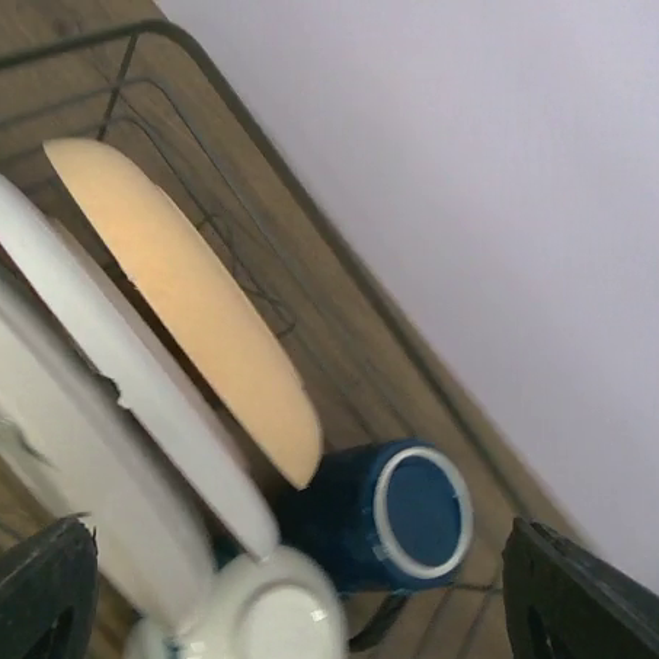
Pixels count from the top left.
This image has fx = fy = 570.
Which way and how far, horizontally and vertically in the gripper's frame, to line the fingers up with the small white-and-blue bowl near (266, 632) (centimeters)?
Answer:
left by 1.5 centimeters; down by 16.0 centimeters
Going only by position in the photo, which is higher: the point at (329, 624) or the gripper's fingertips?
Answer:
the gripper's fingertips
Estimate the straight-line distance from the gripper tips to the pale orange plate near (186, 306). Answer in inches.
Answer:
4.3 inches
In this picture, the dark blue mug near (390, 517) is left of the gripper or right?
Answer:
right
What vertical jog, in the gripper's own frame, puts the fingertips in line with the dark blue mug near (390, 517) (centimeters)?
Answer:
down by 13.5 centimeters
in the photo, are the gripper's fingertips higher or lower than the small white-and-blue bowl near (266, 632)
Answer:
higher
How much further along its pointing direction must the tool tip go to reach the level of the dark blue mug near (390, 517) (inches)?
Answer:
6.4 inches
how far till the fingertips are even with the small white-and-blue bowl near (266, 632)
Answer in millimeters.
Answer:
111 millimeters
